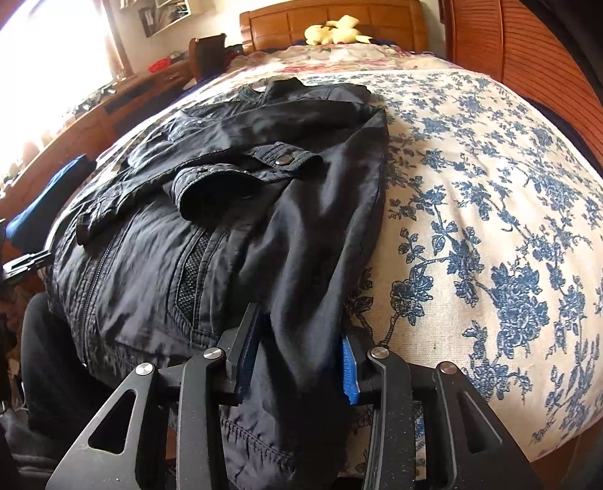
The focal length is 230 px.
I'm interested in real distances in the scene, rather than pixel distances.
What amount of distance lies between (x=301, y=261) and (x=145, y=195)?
194 mm

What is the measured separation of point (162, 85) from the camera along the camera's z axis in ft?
3.961

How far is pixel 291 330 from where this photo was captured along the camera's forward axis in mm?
106

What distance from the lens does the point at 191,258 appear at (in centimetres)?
13.7

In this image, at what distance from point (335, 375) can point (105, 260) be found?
0.224 meters

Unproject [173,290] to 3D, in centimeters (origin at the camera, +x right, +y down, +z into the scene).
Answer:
(-7.9, 2.8, 12.7)

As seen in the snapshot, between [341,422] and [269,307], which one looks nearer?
[341,422]

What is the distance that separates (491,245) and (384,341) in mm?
107

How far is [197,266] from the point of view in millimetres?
133

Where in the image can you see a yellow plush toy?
(335, 31)

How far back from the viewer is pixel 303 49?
113.5 cm

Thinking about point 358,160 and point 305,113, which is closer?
point 358,160

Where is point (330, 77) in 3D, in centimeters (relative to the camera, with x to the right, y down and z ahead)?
(9.3, -51.0, 57.2)

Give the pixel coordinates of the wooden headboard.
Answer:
(376, 16)

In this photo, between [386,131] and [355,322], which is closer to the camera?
[355,322]

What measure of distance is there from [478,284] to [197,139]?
12.37 inches

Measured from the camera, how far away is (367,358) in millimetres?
75

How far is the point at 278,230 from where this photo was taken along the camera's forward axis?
146 mm

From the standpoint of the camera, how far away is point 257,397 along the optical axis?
9.4 cm
